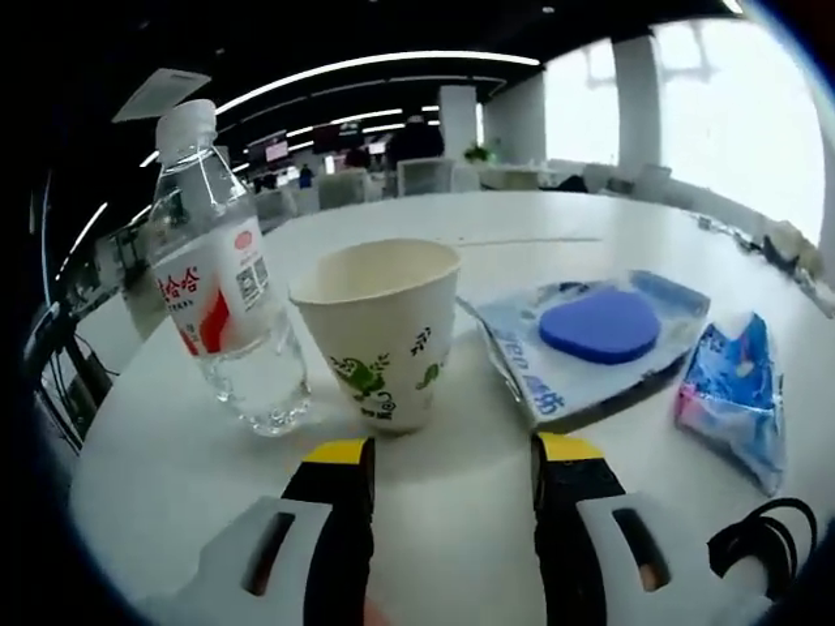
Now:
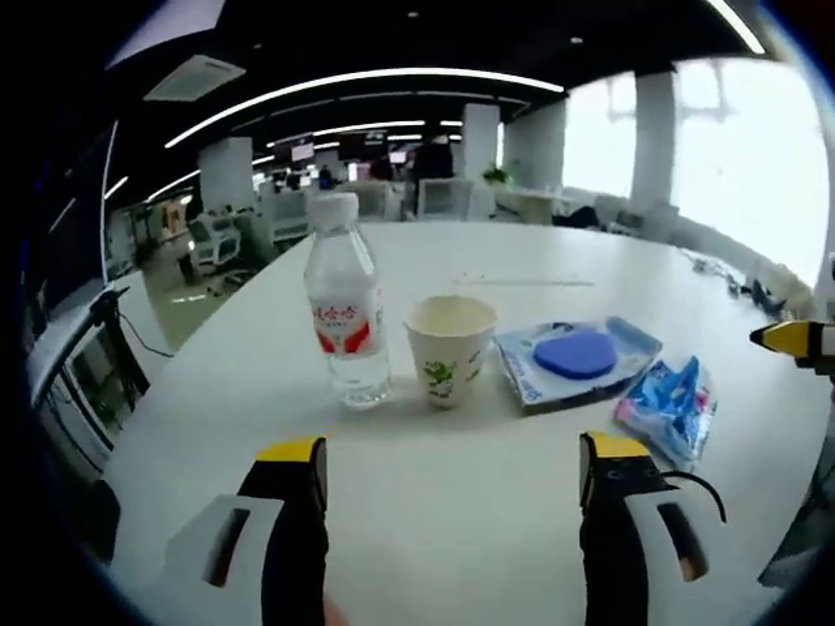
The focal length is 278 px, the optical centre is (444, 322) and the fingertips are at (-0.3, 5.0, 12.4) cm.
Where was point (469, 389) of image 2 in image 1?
[429, 401]
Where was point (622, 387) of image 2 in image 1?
[677, 369]
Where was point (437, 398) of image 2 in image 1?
[375, 420]
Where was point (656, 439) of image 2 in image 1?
[738, 448]
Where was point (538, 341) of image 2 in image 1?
[543, 310]
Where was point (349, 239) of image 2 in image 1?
[196, 160]
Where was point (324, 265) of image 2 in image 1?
[160, 210]
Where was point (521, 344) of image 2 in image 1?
[520, 317]
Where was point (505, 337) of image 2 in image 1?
[494, 308]
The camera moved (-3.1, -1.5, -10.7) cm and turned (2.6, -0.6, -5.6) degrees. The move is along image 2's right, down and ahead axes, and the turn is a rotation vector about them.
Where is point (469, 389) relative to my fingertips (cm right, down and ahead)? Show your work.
In image 1: (429, 401)
Lens distortion: small
Without the rotation = (429, 401) rotated by (-2.6, 0.6, 5.6) degrees = (423, 413)
Disparity in x = 423 - 469 = -46 px
Pixels from centre = 423 - 444 = -21 px
Depth = (focal length · move right - pixels from centre · move ahead) / disparity = (278 · (-3.1) - (-21) · (-10.7)) / (-46) = (-861.8 - 224.7) / (-46) = -1086.5 / (-46) = 23.6 cm
Right of the camera ≈ 2.2 cm
Down from the camera ≈ 5.9 cm
Offset = (right, down, depth) - fingertips = (2.2, 5.9, 23.6) - (-0.3, 5.0, 12.4) = (2.5, 0.9, 11.2) cm
Is that point where the fingertips would close? no
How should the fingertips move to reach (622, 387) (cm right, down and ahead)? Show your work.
In image 1: (677, 369)
Lens distortion: too large to triangulate
Depth by eye ≈ 24.9 cm
Right of the camera ≈ 19.3 cm
Down from the camera ≈ 7.1 cm
Offset = (right, down, depth) - fingertips = (19.3, 7.1, 24.9) - (-0.3, 5.0, 12.4) = (19.6, 2.1, 12.5) cm
Is that point where the fingertips would close? no
